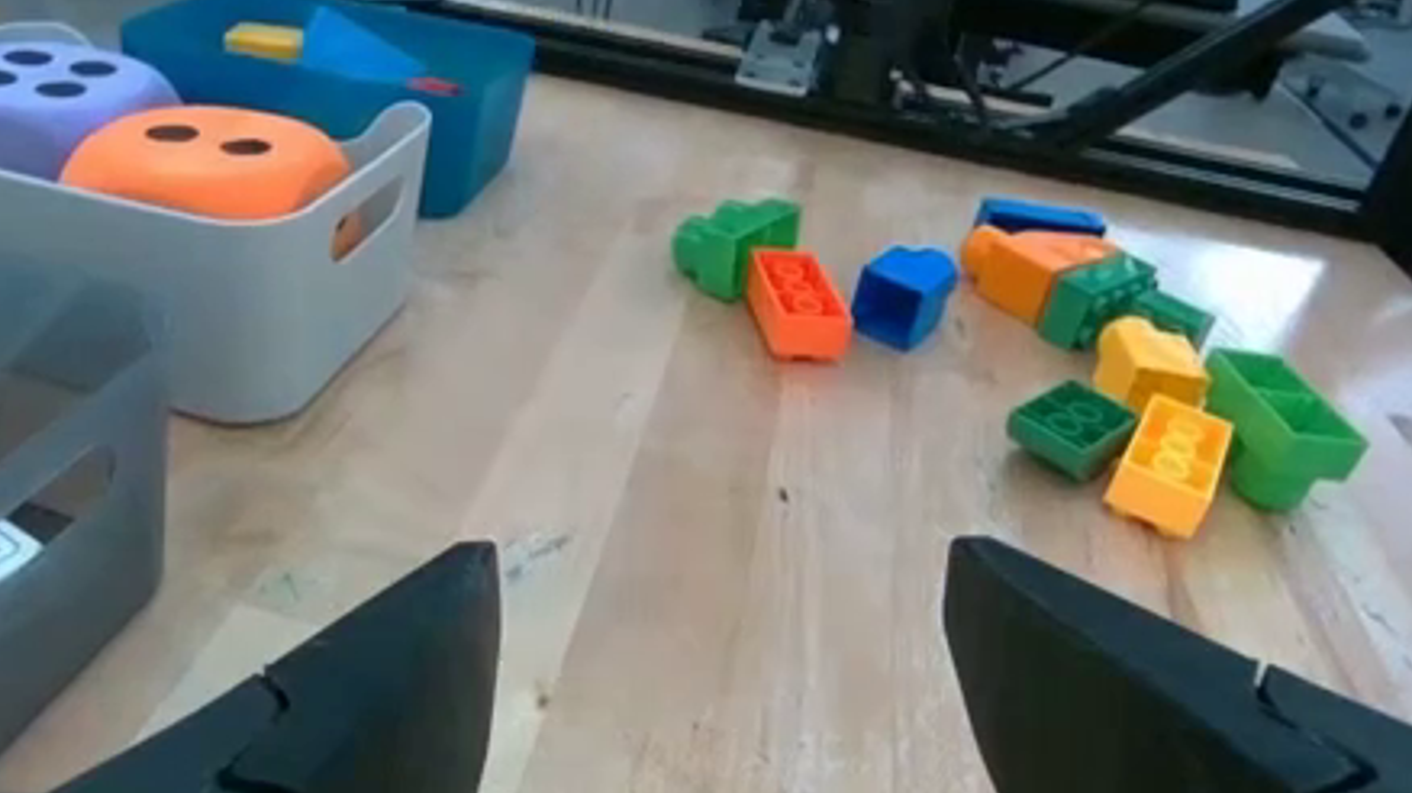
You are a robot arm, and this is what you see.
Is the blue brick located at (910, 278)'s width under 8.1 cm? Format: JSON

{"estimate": true}

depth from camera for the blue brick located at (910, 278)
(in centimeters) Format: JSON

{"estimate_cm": 47.5}

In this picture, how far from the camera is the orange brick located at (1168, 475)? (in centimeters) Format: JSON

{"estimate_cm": 38.5}

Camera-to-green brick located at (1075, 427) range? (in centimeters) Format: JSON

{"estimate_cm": 41.0}

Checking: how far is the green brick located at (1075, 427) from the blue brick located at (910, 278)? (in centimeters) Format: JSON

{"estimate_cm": 10.3}

